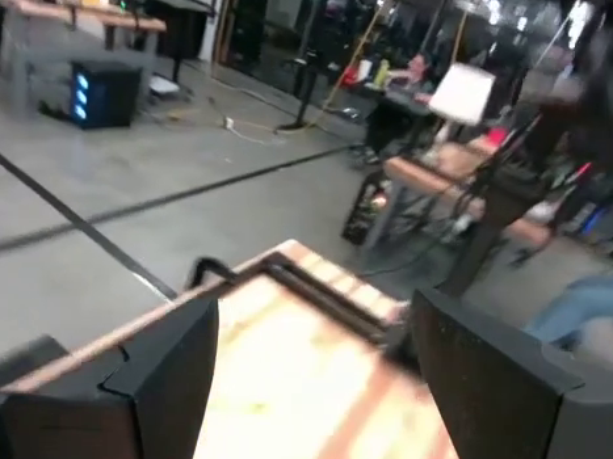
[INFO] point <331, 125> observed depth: 5.8 metres.
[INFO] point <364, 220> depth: 3.1 metres.
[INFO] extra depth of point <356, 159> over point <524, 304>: 1.9 metres.
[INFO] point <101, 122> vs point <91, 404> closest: Point <91, 404>.
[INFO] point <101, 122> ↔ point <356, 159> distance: 2.8 metres.
